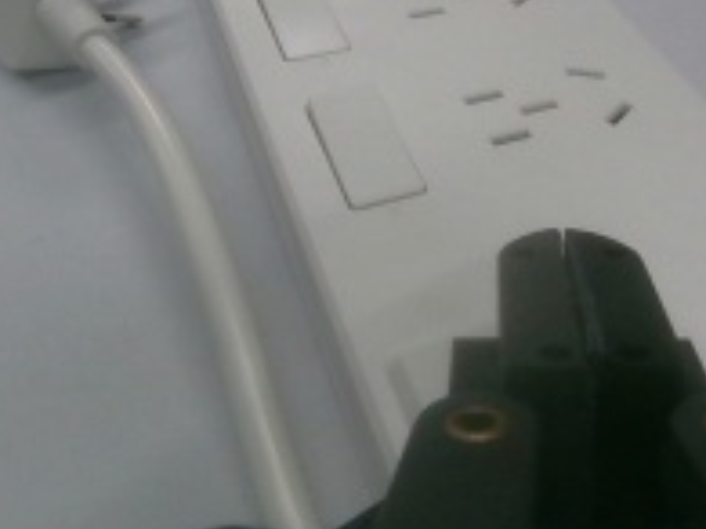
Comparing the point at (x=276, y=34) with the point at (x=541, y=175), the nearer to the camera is the point at (x=541, y=175).
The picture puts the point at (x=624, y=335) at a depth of 3.1 inches.
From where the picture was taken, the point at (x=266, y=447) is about 4.9 inches away.
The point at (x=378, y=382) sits 4.3 inches from the camera.
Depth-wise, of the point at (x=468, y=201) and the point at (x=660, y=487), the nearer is the point at (x=660, y=487).
